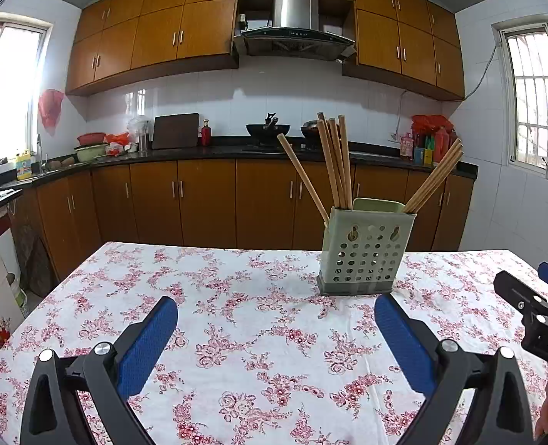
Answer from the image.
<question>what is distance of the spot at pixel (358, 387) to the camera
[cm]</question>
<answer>Around 19.9 cm.</answer>
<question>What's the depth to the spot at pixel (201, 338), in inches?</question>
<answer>Maybe 10.3 in.</answer>
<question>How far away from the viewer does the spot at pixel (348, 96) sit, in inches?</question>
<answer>71.4 in, roughly.</answer>
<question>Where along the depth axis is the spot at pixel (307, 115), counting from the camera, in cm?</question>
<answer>The depth is 186.8 cm.</answer>
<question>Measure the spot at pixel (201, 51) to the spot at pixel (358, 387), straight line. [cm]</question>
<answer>Just about 190.6 cm.</answer>
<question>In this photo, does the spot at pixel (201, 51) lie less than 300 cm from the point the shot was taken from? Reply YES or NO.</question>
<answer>YES</answer>
